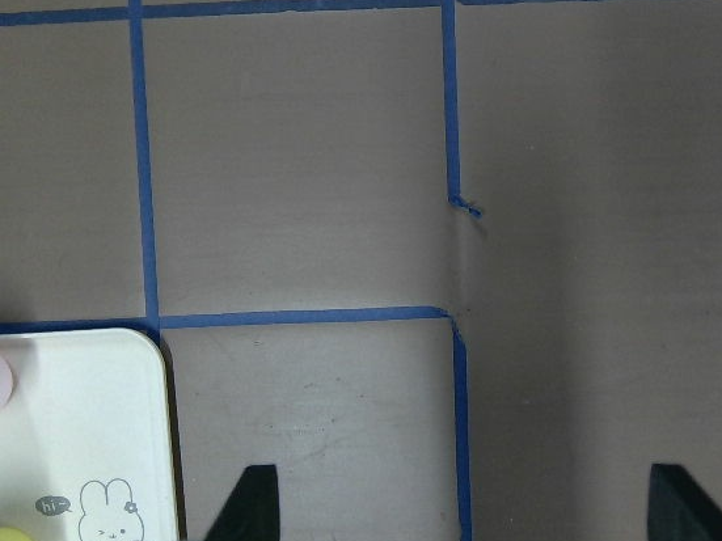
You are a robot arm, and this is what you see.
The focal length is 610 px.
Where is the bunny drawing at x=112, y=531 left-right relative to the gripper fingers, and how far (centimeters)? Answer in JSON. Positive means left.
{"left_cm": 26.4}
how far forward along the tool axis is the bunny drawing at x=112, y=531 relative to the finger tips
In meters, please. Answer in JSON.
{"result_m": 0.304}
